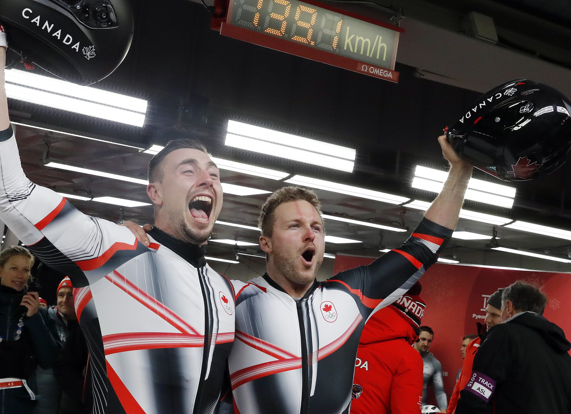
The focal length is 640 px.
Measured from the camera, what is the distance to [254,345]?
83.9 inches

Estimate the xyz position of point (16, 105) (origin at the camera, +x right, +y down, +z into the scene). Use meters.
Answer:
(-1.83, -0.69, 4.36)

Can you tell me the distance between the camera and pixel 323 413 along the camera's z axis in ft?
6.95

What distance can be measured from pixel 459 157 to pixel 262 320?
3.16 ft

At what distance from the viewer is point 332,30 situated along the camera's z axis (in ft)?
12.9

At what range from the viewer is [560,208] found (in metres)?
6.53

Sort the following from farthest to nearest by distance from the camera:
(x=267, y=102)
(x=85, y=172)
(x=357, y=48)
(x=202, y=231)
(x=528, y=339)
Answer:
(x=85, y=172)
(x=267, y=102)
(x=357, y=48)
(x=528, y=339)
(x=202, y=231)

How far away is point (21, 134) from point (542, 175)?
20.3 feet

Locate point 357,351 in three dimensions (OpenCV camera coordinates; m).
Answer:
(0.29, 0.59, 2.63)

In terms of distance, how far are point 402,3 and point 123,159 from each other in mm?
4410

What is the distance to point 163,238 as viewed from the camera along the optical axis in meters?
2.06

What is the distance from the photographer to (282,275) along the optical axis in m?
2.31

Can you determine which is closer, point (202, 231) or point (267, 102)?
point (202, 231)

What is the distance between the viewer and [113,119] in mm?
4602

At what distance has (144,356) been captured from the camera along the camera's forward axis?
1832 millimetres

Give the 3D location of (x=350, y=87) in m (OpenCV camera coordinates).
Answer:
(0.53, -0.97, 5.26)

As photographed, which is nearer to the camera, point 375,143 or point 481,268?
point 375,143

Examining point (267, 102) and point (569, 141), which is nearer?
point (569, 141)

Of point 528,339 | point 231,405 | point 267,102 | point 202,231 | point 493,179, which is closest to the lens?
point 202,231

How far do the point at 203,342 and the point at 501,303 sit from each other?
10.4ft

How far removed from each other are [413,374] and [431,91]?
9.47ft

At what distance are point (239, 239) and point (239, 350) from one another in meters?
13.0

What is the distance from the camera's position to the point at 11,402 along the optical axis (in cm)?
361
